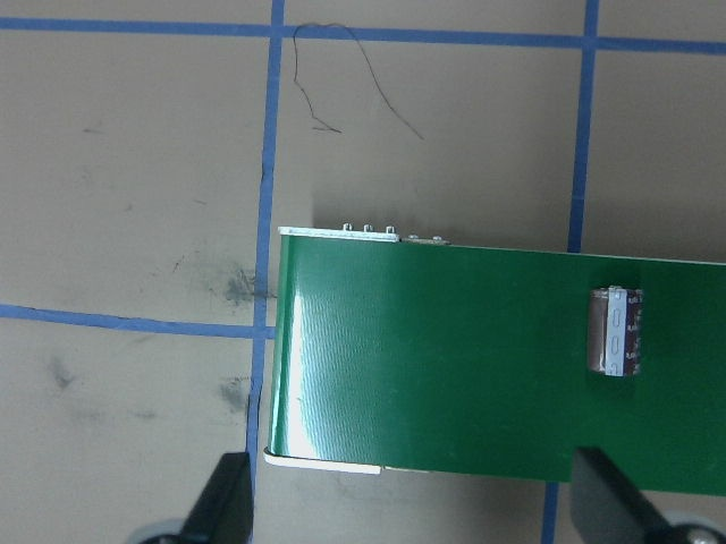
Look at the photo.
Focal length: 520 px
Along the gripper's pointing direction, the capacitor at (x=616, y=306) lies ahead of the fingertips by 168 mm.
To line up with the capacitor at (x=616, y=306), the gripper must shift right.
